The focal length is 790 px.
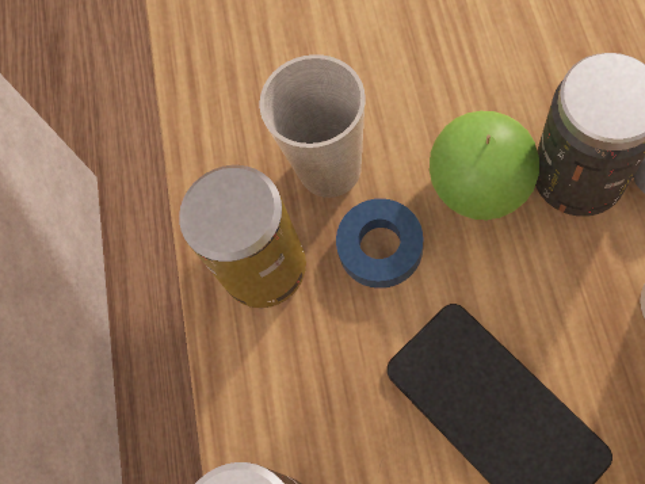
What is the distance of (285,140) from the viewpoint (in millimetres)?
525

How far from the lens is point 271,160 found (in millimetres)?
647

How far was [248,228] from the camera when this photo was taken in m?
0.496

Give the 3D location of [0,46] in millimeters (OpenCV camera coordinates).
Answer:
(-716, -436, 1776)

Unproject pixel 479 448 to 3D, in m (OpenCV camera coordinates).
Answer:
(0.108, 0.141, 0.545)

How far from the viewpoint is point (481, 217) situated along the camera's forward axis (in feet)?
1.880

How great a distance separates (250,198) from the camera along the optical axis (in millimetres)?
503

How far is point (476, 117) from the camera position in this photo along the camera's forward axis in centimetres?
56.2

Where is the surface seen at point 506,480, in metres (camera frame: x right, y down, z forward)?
(0.124, 0.160, 0.536)

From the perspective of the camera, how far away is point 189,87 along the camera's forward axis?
68.0 centimetres

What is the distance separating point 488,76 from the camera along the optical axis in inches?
25.57

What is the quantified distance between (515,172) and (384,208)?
10.7cm

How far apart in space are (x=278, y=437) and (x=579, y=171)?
0.281 m

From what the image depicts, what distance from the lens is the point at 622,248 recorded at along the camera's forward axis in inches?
23.11
